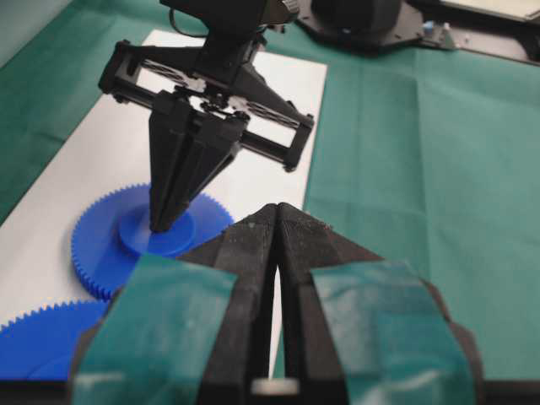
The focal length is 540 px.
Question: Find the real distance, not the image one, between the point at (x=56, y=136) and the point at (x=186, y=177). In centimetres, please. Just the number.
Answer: 20.3

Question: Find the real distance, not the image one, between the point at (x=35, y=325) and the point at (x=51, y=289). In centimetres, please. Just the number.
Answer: 3.5

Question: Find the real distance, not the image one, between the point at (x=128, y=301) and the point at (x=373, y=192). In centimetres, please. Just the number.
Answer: 42.4

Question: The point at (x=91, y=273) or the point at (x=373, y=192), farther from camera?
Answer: point at (x=373, y=192)

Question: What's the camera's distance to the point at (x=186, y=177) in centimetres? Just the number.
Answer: 34.1

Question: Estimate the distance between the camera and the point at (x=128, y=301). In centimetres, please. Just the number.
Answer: 7.8

